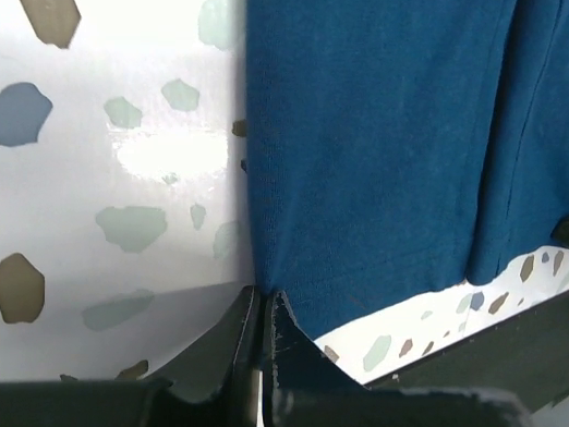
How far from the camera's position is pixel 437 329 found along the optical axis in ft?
0.759

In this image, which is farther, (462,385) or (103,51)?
(462,385)

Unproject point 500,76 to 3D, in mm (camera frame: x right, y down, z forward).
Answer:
(98, -62, 193)

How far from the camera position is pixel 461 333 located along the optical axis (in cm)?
24.8

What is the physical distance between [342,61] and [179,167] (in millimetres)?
63

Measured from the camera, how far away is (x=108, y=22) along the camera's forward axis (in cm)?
10.3

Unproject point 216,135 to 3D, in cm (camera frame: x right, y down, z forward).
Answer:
(-2.0, -2.3, 12.7)

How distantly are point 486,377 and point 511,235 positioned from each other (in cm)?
11.1

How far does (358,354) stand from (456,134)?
0.109 m

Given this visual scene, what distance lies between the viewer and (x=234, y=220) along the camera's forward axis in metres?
0.140

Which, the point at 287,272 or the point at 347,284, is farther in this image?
the point at 347,284

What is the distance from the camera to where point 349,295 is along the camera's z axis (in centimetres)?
17.6

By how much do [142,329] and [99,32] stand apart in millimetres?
86

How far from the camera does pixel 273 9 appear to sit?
121 mm

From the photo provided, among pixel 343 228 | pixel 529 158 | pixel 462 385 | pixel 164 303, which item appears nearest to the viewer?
pixel 164 303

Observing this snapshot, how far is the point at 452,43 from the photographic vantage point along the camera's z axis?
0.166 metres

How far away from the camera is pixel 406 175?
0.565 ft
